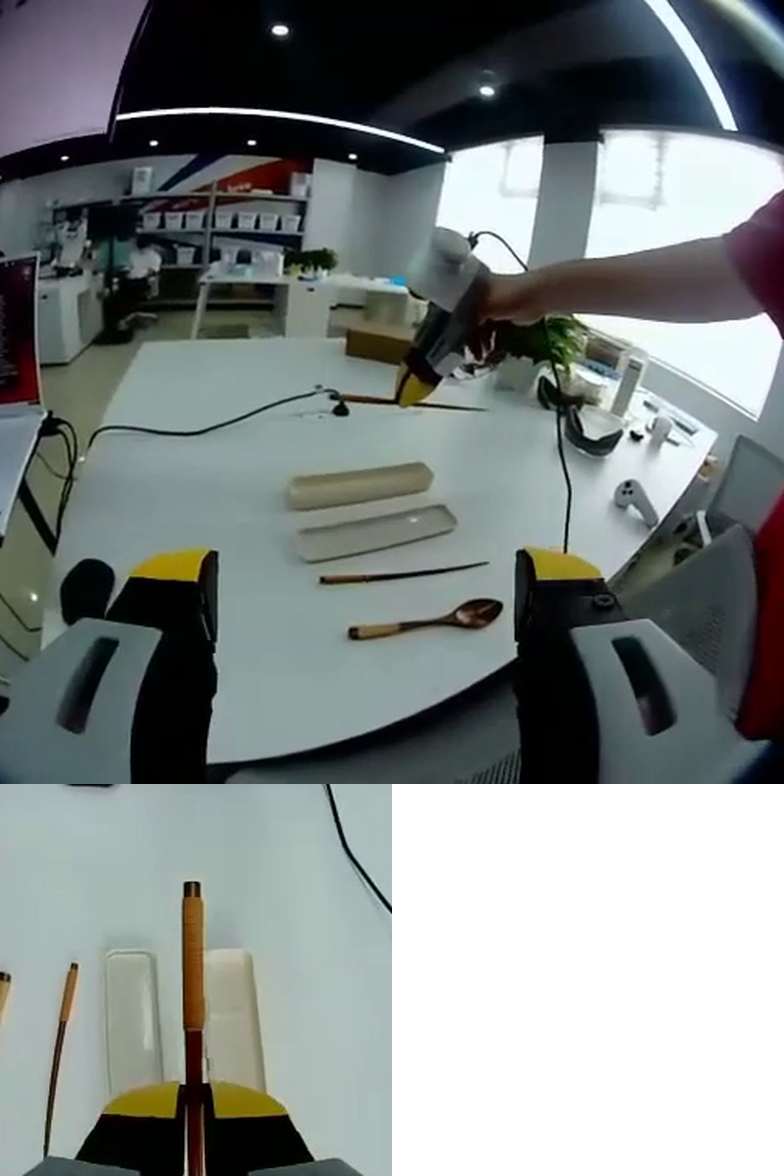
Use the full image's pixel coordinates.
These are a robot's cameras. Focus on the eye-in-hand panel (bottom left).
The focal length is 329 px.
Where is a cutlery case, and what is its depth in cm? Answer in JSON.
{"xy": [132, 1017], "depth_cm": 31.2}
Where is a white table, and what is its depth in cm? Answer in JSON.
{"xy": [141, 854], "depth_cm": 38.4}
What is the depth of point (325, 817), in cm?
44.3
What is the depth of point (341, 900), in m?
0.39
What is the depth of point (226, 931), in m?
0.36
